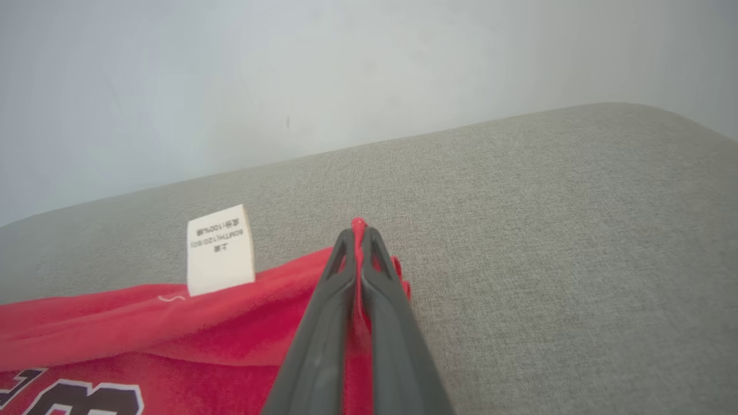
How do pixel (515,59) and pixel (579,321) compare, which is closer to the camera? pixel (579,321)
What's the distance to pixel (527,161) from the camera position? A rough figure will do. 24 centimeters
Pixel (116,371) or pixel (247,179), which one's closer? pixel (116,371)
